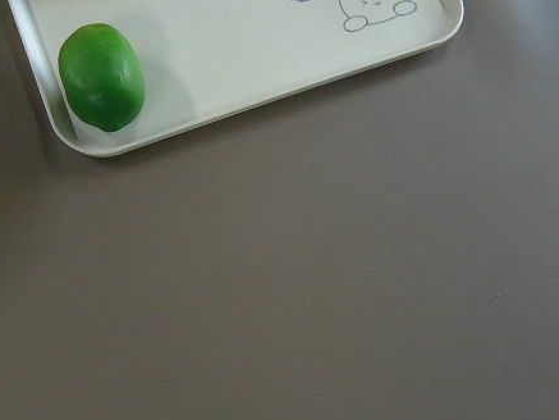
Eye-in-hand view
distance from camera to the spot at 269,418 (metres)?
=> Around 0.360 m.
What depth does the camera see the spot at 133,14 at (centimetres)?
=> I'd say 43.5 cm.
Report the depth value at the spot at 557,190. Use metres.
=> 0.419 m or so.
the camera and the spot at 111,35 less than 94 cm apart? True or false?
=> True.
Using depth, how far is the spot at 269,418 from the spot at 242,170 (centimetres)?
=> Roughly 16.3 cm in a straight line.
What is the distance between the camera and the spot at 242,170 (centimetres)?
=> The spot at 242,170 sits about 40.7 cm away.
